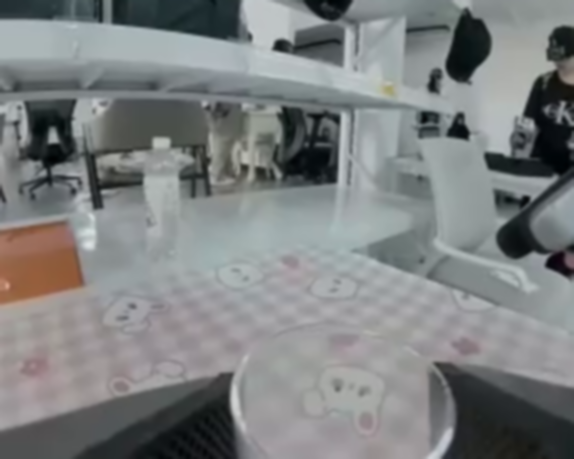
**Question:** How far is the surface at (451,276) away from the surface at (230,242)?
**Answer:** 72.7 centimeters

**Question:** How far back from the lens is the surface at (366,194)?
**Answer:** 141.6 centimeters

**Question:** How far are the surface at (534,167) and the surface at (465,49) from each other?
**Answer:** 62.4 centimeters

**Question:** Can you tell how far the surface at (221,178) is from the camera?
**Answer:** 391.1 centimeters

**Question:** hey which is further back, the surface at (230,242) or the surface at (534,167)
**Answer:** The surface at (534,167)

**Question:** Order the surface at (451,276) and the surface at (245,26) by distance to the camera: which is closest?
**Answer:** The surface at (245,26)

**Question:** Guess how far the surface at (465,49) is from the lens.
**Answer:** 95.7 centimeters

